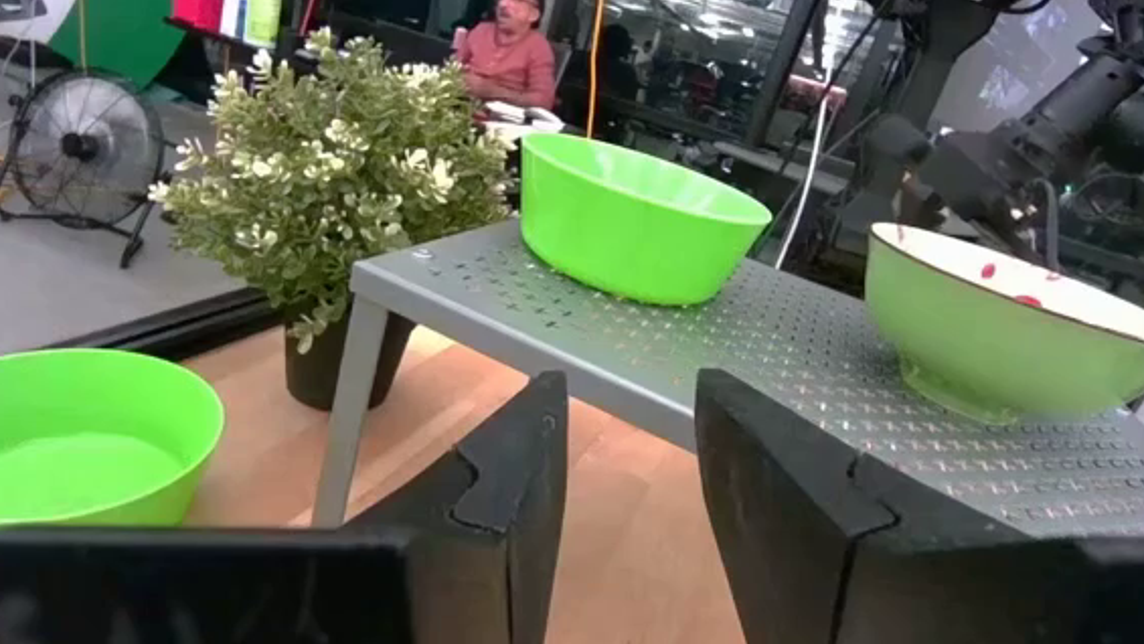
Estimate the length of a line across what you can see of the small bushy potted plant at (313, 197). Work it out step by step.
Actual span ~ 14.7 cm
Opposite edges: (241, 276), (433, 67)
Span in the image = sqrt((433 - 241)**2 + (276 - 67)**2) = 284 px
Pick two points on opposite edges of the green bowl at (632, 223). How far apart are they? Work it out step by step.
Actual span ~ 9.9 cm
Opposite edges: (522, 188), (739, 260)
Span in the image = sqrt((739 - 522)**2 + (260 - 188)**2) = 229 px
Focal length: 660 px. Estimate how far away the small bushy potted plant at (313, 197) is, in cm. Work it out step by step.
Depth = focal length * actual span / span in the image = 660 * 14.7 / 284 = 34.2 cm
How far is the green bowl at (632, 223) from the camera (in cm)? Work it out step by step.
Depth = focal length * actual span / span in the image = 660 * 9.9 / 229 = 28.5 cm
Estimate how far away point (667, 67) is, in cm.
289.4
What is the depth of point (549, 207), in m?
0.267
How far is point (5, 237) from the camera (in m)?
2.153
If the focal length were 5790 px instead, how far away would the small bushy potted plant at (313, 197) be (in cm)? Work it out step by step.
Depth = focal length * actual span / span in the image = 5790 * 14.7 / 284 = 299.7 cm
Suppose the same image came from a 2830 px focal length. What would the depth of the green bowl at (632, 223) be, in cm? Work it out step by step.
Depth = focal length * actual span / span in the image = 2830 * 9.9 / 229 = 122.3 cm
